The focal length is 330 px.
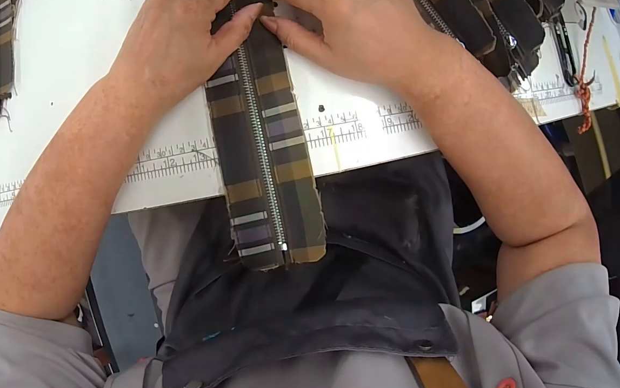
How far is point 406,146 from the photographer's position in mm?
264

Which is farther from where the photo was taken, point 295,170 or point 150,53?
point 295,170

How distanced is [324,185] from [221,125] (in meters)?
0.28

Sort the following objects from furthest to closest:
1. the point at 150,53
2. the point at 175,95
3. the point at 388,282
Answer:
the point at 388,282 → the point at 175,95 → the point at 150,53

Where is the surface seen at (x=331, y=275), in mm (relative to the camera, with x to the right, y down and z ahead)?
(25, 88, 355)

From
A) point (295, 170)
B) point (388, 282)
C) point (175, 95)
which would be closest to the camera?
point (175, 95)

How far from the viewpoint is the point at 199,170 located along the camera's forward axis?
0.25 metres

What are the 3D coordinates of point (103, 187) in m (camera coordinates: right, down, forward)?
(-0.142, -0.002, 0.198)

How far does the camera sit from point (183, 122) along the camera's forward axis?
0.804ft

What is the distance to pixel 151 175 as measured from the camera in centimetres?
24.4

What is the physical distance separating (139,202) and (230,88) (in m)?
0.12

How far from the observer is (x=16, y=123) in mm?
222

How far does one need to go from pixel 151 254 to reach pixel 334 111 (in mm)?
327

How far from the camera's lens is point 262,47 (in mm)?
241

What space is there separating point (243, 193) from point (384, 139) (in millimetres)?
119

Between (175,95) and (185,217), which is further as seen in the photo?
(185,217)

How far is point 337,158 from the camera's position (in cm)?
25.8

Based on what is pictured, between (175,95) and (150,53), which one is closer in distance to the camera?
(150,53)

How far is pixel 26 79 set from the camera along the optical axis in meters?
0.22

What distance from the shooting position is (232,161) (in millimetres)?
245

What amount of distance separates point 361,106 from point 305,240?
0.372ft

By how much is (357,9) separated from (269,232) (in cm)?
17.5

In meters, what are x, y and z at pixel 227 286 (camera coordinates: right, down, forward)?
(-0.091, 0.108, 0.364)
